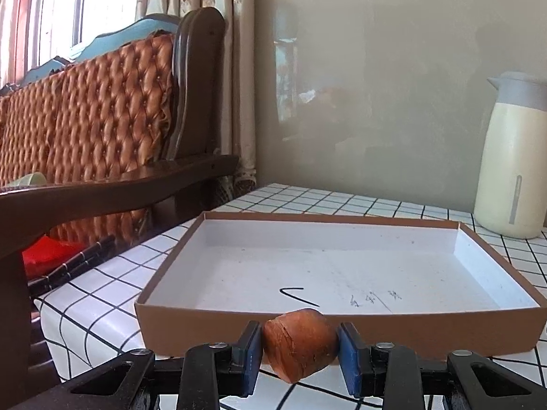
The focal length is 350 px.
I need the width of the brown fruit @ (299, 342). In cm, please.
roughly 3.1 cm
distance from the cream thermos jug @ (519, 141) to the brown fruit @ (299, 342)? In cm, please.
roughly 51.2 cm
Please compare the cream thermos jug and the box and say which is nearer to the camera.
the box
